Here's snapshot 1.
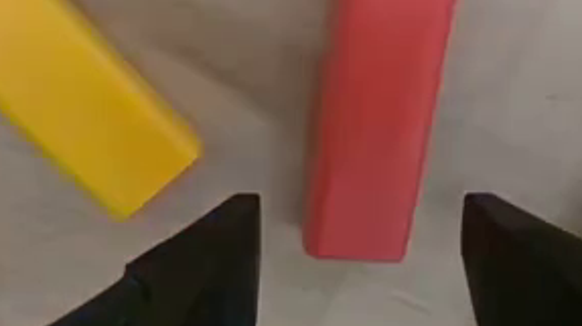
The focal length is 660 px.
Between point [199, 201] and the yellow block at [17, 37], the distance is 5.4 centimeters.
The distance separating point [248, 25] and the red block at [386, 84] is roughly 3.3 centimeters.
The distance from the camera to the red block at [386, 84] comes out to 13.7 centimeters.
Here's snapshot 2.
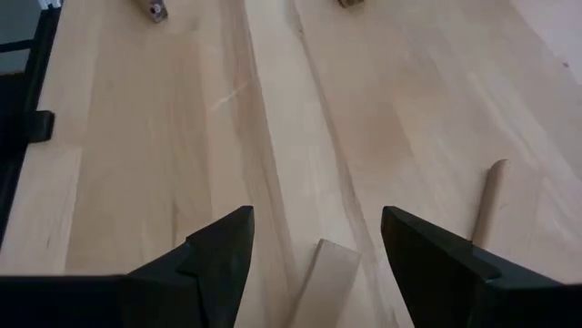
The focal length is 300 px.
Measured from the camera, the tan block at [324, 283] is 16.7 centimeters away.
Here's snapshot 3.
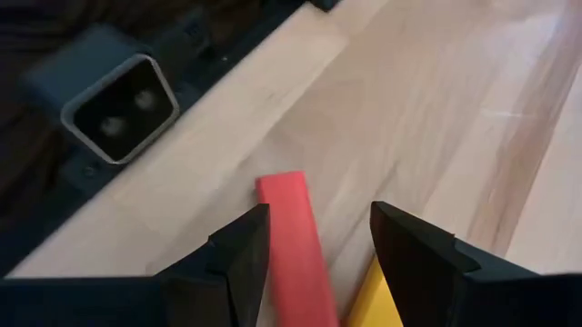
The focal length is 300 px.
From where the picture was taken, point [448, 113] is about 18.0 centimeters away.
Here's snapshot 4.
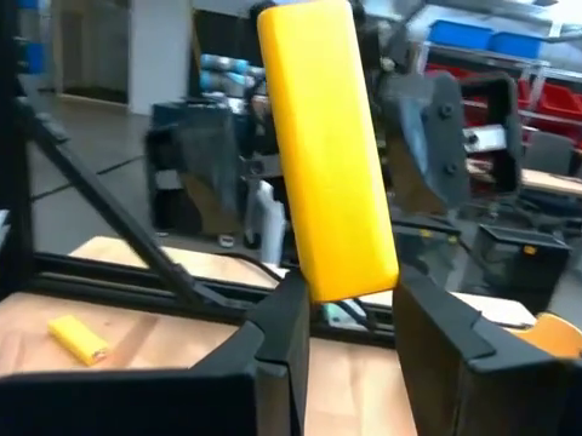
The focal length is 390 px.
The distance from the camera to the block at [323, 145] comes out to 10.0 centimeters.
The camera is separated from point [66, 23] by 506.0 centimeters.
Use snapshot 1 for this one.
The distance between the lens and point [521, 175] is 16.3 centimeters.
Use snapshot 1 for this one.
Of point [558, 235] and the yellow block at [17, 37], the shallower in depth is point [558, 235].
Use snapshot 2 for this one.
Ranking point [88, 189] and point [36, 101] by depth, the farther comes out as point [36, 101].
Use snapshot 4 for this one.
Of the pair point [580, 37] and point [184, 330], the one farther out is point [580, 37].
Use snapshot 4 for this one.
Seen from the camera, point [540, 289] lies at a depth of 219.8 centimeters.
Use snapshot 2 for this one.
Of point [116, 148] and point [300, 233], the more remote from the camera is point [116, 148].
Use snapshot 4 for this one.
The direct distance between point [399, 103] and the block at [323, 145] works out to 6.1 centimeters.
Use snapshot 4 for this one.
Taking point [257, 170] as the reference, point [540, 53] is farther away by 360.9 centimeters.
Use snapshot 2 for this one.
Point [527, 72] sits 22.5 centimeters from the camera.
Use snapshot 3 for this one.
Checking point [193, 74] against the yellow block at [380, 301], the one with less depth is the yellow block at [380, 301].
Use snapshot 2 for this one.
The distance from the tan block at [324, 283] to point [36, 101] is 27.1 centimeters.
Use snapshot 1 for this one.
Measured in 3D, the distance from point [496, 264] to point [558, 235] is 1.0 centimeters.
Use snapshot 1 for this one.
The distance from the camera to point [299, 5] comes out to 14.2 centimeters.
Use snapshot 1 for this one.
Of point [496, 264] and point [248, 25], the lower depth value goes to point [496, 264].
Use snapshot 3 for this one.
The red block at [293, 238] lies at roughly 12.3 centimeters from the camera.
